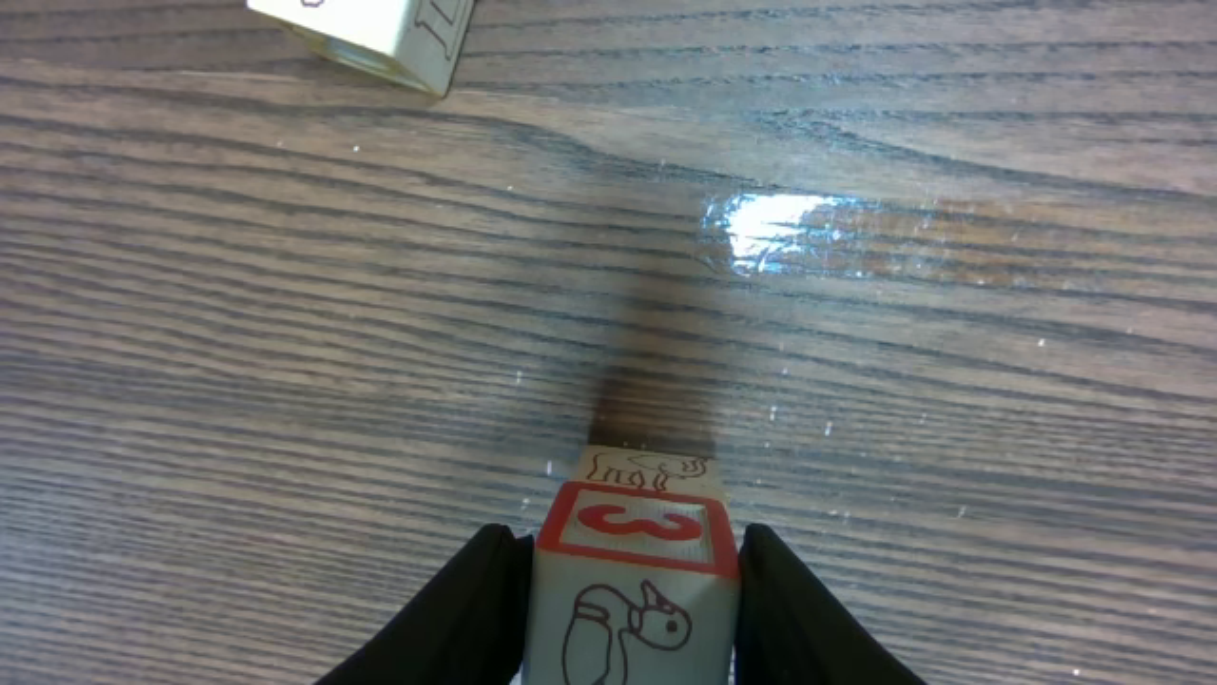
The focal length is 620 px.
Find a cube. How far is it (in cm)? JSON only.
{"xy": [636, 567], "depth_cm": 8.5}
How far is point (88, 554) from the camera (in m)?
0.162
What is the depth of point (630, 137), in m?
0.138
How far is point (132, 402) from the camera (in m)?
0.156
